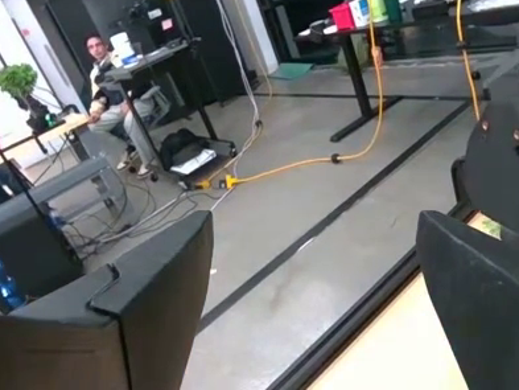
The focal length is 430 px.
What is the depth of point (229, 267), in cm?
235.4
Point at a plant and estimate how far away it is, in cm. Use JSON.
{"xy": [15, 79], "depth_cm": 255.6}
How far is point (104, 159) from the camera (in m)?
3.33
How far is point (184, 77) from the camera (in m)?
3.88
